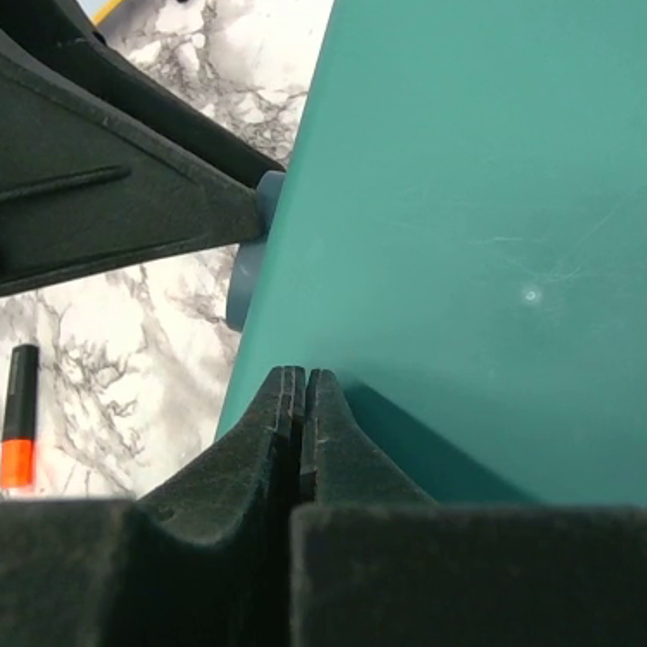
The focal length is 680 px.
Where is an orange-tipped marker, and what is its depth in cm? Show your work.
Pixel: (16, 442)
Edges: (16, 487), (22, 346)
Apparent size = sqrt((22 - 16)^2 + (487 - 346)^2) = 141 px
True size ≈ 10.5 cm
Distance from the camera = focal length * true size / apparent size = 680 * 10.5 / 141 = 50.6 cm
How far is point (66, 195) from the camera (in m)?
0.172
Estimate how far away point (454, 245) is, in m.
0.146
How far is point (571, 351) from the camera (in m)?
0.132
